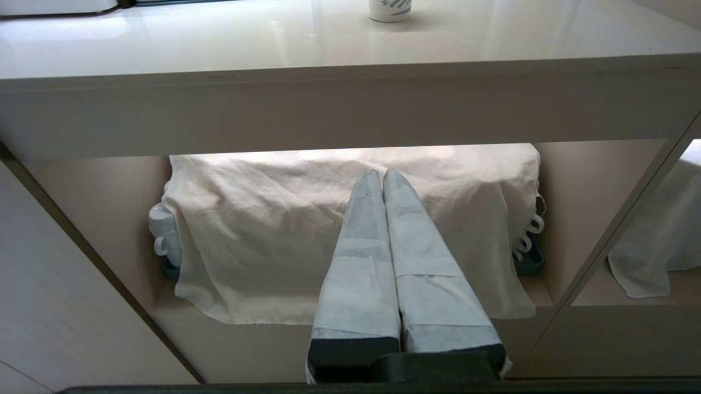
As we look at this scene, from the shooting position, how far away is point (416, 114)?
0.399 meters

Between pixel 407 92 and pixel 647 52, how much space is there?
0.783ft

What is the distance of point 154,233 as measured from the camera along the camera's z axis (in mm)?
681

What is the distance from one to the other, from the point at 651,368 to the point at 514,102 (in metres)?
0.948

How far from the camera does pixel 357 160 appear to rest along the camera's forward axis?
705 millimetres

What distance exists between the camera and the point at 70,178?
1.726 feet

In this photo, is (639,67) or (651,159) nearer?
(639,67)

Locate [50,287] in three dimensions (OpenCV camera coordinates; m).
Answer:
(-0.526, 0.149, 0.617)

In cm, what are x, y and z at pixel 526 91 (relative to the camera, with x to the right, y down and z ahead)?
(18.5, -11.8, 38.1)

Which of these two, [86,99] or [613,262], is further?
[613,262]

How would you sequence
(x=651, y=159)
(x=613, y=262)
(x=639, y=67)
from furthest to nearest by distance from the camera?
(x=613, y=262)
(x=651, y=159)
(x=639, y=67)

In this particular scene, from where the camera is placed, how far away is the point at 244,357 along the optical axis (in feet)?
2.741

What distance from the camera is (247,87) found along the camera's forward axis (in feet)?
1.232

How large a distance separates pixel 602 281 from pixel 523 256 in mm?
177

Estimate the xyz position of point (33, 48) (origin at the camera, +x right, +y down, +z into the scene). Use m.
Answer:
(-0.387, -0.186, 0.432)

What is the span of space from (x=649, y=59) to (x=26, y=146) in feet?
2.313

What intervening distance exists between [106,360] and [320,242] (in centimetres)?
60.1

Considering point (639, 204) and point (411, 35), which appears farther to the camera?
point (639, 204)

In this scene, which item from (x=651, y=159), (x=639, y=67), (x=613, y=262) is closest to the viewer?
(x=639, y=67)

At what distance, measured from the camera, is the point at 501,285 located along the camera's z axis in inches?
26.80

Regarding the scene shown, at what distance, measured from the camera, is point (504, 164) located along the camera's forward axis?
0.674 m

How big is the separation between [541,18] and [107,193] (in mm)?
698

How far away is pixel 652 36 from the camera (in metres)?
0.386
